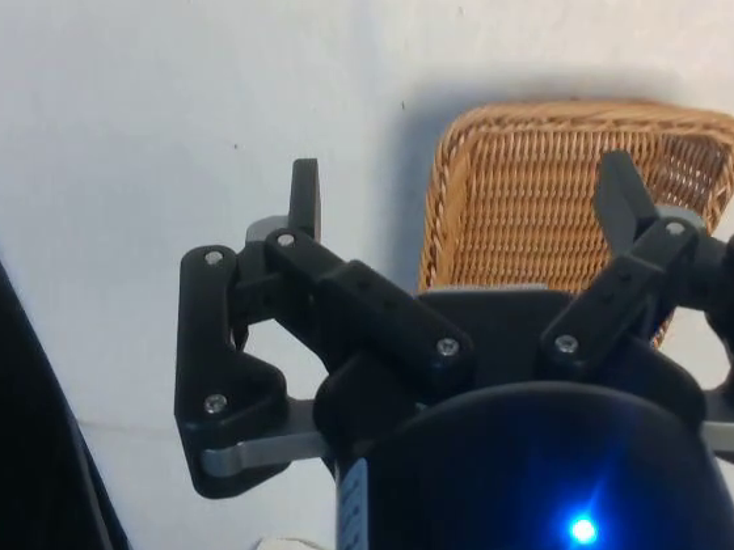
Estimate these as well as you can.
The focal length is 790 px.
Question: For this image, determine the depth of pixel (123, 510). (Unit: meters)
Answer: Approximately 0.795 m.

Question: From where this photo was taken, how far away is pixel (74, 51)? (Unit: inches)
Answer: Approximately 18.7 in.

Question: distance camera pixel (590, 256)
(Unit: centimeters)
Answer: Approximately 60.2 cm.

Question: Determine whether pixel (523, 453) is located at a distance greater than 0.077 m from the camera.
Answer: Yes.

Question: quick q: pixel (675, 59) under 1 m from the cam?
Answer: Yes.

